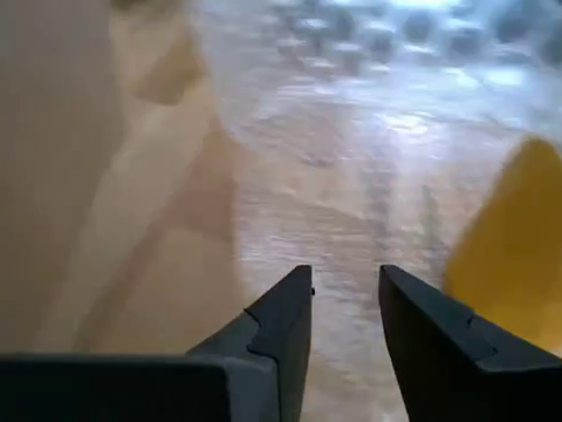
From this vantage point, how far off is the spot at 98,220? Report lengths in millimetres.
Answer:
204 millimetres
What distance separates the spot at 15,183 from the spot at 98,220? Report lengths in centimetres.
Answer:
5.1 centimetres
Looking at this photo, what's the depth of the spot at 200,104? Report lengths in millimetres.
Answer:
293 millimetres
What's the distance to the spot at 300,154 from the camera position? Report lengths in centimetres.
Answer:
27.2 centimetres
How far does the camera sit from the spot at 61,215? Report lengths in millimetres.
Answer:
202 millimetres
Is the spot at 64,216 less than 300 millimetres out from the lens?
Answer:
Yes
